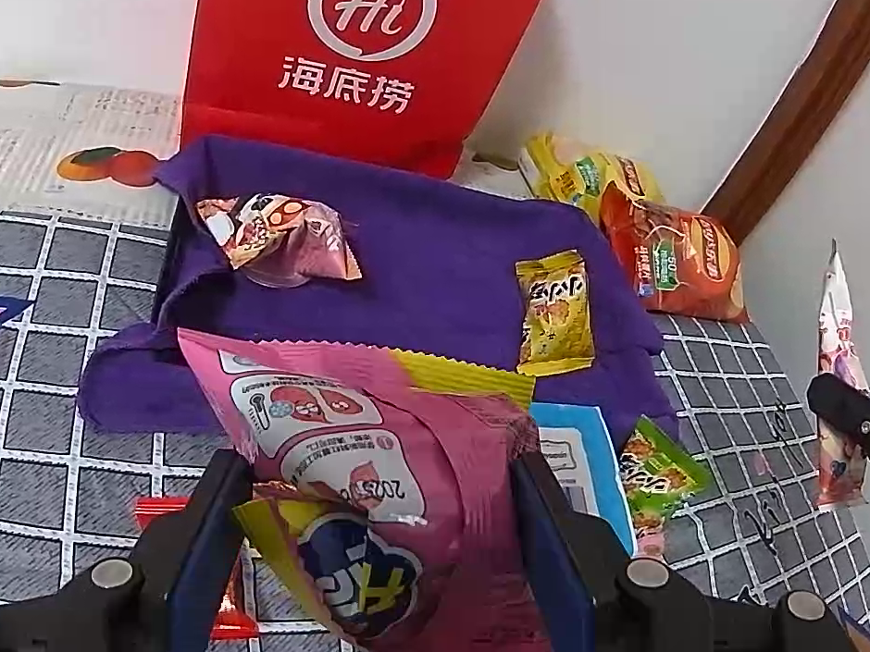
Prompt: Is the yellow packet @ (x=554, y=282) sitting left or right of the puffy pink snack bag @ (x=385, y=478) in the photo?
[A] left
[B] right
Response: B

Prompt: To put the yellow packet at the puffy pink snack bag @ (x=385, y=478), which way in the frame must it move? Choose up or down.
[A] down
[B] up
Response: A

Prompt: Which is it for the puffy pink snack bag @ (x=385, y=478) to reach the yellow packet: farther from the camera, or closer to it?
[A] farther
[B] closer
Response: A

